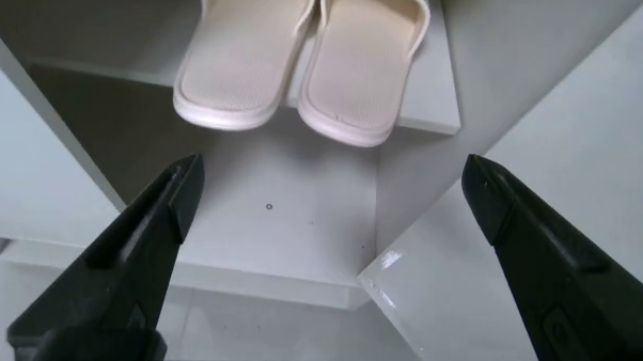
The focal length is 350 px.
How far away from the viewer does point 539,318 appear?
87 millimetres

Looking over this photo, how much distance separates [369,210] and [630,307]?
0.364 metres

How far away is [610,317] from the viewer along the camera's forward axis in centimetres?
6.7

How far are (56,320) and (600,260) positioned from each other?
11.0cm

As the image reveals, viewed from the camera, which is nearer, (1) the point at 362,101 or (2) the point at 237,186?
(1) the point at 362,101

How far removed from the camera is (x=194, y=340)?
0.450m

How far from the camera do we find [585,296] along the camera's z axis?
0.234ft

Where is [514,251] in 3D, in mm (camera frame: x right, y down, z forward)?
(53, 19, 96)

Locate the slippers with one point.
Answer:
(348, 72)

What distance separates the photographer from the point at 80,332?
0.192 ft

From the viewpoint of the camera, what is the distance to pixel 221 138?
17.91 inches

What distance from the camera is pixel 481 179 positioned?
110mm

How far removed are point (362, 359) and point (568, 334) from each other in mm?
452

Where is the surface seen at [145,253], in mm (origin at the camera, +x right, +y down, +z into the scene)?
(-42, 17, 82)

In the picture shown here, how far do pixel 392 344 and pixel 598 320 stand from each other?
1.515 feet

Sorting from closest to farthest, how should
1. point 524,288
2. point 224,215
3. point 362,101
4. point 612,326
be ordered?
point 612,326 < point 524,288 < point 362,101 < point 224,215

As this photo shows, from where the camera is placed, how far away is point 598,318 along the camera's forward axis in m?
0.069

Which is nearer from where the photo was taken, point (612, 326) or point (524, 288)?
point (612, 326)
